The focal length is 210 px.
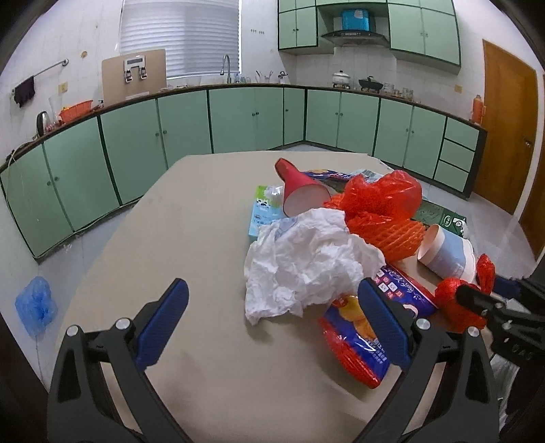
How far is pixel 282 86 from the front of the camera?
76.46 inches

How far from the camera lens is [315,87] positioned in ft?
7.01

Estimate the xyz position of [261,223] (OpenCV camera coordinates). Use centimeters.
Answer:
(-1.6, -0.1, 23.8)

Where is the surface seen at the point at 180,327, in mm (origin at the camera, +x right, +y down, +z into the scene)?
(-85, 92, 157)

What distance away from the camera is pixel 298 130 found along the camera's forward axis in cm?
245.9

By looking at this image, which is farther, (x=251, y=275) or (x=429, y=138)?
(x=429, y=138)

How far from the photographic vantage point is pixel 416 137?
1637 mm

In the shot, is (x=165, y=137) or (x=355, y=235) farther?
(x=165, y=137)

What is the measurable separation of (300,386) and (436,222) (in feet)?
0.93

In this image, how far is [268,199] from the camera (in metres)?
0.28

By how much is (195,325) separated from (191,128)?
165.6 centimetres

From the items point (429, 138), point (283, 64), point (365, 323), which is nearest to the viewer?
point (365, 323)

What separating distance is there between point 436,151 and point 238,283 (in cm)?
227.6

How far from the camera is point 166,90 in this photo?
1191 millimetres

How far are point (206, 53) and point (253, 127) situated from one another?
108.7 cm

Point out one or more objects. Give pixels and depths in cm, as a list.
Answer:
- crumpled white tissue (307, 266): 15.2 cm
- glossy blue snack bag (358, 344): 12.3 cm
- smooth red paper cup (300, 191): 21.8 cm

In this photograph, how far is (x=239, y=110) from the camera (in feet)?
5.58

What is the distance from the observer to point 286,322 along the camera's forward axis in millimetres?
167
